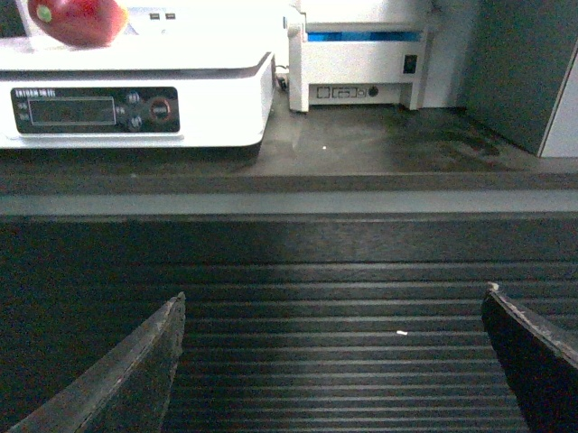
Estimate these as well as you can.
what's the in-plane offset to the mango at <77, 20> from the tool tip's line
Answer in a sentence.
You'd go 7.7 inches left and 2.6 inches up.
how far sideways is the scale at <136, 81> from the tool tip
Tell me briefly.
5.2 inches left.
find the forward offset of the mango at <77, 20> from the fingertips along the gripper's axis
Answer in a sentence.
The mango at <77, 20> is 10.7 inches ahead.
Given the gripper's current pointing direction, how far ahead of the fingertips is the scale at <136, 81>? Tell me briefly.
8.6 inches forward.
